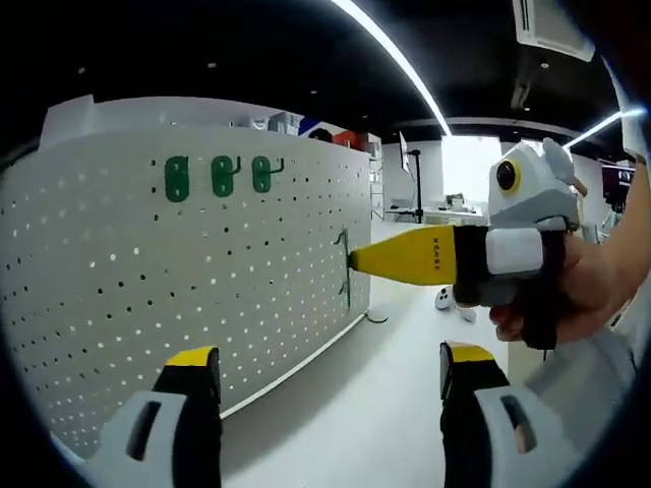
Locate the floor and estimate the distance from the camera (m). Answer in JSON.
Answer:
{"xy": [346, 407], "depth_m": 0.251}

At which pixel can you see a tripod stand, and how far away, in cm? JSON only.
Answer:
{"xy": [418, 184], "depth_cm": 198.9}

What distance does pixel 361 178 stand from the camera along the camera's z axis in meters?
0.415

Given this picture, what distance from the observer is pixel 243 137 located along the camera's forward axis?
0.209 metres

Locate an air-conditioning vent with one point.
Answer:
(553, 24)

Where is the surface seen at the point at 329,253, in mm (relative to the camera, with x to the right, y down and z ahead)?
(1, 9, 361)

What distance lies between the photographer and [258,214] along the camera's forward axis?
0.245 metres

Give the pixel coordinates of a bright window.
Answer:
(463, 168)

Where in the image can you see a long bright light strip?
(408, 68)

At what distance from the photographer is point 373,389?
28.0 centimetres

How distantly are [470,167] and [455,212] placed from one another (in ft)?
7.828

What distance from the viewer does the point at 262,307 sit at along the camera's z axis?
0.266 metres

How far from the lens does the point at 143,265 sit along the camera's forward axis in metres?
0.145

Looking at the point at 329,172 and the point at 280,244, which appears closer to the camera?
the point at 280,244

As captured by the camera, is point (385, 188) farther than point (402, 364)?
Yes

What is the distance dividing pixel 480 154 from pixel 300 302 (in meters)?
5.829

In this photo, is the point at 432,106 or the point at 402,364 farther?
the point at 432,106

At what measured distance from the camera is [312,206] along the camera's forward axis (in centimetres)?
31.6

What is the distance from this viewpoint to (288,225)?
0.931 ft

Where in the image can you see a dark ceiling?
(253, 51)

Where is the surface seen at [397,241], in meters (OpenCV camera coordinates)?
(0.031, -0.003, 0.092)

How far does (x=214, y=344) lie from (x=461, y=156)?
5887 millimetres

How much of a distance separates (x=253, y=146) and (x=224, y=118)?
2.861 metres
